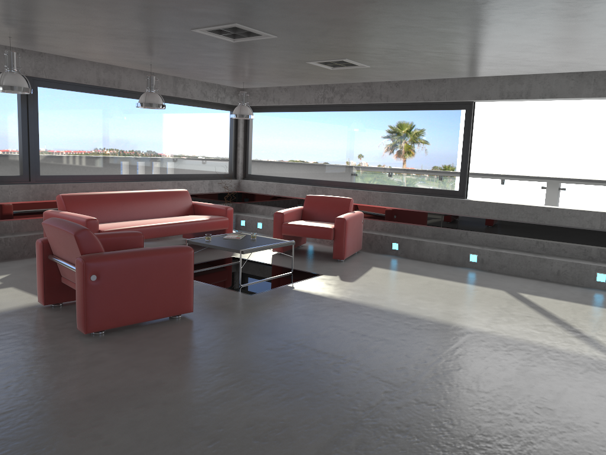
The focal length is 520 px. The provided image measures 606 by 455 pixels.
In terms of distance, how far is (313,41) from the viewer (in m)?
5.08

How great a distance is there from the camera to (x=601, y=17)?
382 cm

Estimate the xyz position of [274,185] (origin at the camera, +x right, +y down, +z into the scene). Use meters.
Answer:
(-0.56, -0.82, 10.31)

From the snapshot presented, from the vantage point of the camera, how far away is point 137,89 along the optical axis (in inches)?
340

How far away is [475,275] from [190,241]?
12.7ft

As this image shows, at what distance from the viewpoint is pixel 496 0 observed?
3519 millimetres

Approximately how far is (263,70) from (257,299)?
319cm

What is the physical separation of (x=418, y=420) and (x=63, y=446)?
6.56 ft

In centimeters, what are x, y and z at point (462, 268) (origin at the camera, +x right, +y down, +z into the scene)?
(234, 60, 772)

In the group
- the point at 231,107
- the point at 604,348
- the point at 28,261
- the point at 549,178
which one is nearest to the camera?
the point at 604,348

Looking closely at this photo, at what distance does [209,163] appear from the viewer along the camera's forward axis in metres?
10.3

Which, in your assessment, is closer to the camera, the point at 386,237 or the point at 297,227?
the point at 297,227

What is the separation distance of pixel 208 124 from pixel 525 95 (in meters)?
5.69

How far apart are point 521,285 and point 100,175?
254 inches

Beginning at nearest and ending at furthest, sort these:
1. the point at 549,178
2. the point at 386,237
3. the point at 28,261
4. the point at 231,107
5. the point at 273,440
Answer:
the point at 273,440 → the point at 28,261 → the point at 386,237 → the point at 549,178 → the point at 231,107

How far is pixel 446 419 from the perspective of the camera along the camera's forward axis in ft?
10.5

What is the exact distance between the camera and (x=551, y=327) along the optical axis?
509 centimetres

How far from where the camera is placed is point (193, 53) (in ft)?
19.7

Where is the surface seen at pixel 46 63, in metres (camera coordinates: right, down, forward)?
(-3.61, -2.31, 7.39)

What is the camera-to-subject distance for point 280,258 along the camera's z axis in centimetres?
787

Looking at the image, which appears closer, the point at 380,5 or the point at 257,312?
the point at 380,5

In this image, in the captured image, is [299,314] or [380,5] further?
[299,314]

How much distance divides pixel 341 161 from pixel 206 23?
17.4ft
